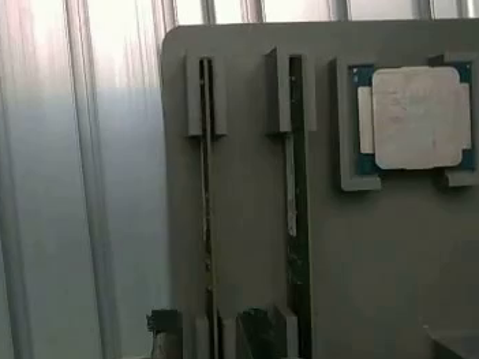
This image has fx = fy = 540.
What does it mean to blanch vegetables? Boil briefly, then chill quickly
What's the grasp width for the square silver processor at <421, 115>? 4.0 cm
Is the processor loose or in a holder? The processor is sitting in a holder.
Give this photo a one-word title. Hardware
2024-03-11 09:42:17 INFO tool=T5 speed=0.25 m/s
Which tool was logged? The logged tool was T5.
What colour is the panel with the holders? Dark grey
